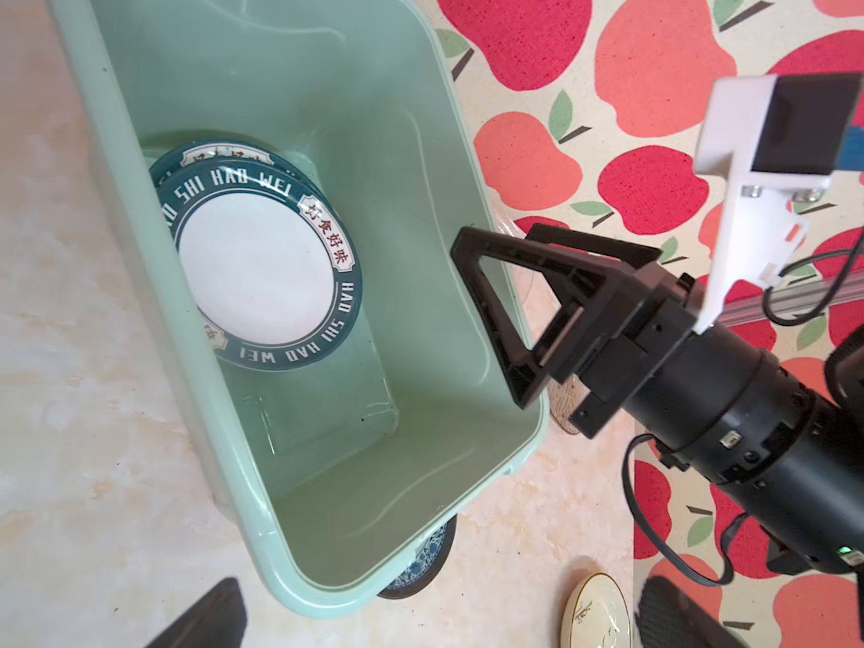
left or right from the fingertips to the mint-green plastic bin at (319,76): Left
gripper approach distance the mint-green plastic bin: 36.7 centimetres
the mint-green plastic bin vert. offset from the gripper axis, wrist cam: 13.1 centimetres up
